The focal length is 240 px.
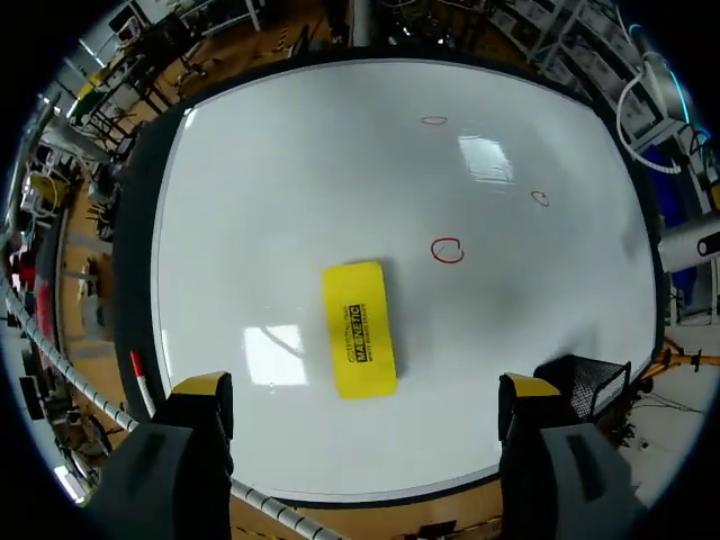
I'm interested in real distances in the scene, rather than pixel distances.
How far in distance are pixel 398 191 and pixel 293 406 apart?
23.4cm

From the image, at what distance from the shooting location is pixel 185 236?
220mm

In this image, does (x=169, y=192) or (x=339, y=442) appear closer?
(x=339, y=442)

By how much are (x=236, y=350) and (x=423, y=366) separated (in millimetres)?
182

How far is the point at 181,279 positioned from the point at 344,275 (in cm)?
19.9

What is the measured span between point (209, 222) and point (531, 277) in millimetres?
359

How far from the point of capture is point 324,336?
8.09 inches

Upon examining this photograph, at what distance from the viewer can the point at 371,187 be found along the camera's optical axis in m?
0.222

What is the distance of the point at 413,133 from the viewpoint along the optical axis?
23.0 centimetres

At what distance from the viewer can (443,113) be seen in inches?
9.25

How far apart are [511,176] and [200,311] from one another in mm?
382

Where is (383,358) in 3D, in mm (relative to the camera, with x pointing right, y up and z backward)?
(13, -63, -173)

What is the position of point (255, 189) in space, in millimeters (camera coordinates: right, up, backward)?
(-118, 92, -224)

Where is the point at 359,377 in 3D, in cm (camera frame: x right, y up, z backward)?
(-0.5, -7.9, -17.1)

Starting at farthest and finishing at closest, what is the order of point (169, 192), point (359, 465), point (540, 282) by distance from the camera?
point (169, 192) > point (540, 282) > point (359, 465)

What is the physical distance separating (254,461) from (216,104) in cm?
50.6

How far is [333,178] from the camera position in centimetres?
22.4

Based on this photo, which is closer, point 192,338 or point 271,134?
point 192,338

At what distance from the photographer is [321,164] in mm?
226

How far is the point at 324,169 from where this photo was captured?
0.226 m

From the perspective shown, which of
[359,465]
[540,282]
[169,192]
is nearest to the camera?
[359,465]

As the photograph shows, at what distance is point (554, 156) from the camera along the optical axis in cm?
22.8
